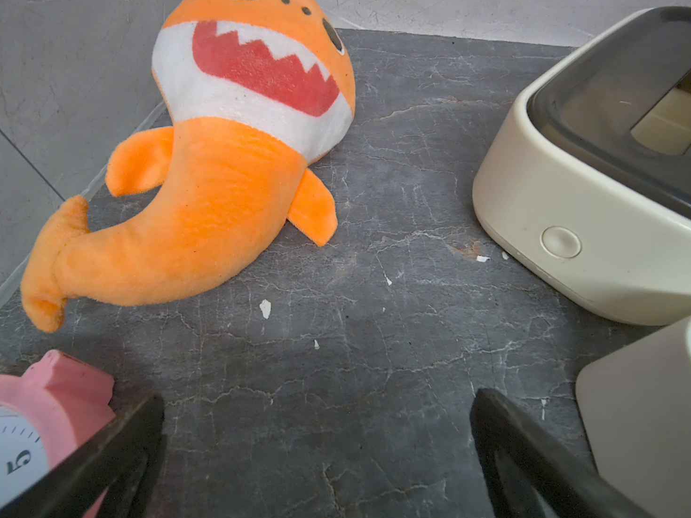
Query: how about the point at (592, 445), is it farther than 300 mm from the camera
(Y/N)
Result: N
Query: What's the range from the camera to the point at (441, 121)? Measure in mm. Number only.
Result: 262
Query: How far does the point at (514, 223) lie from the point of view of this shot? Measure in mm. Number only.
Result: 177
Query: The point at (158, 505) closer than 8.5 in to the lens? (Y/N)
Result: Y
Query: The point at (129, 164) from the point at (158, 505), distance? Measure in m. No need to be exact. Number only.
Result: 0.15
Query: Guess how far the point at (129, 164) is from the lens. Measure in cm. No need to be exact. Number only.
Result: 16
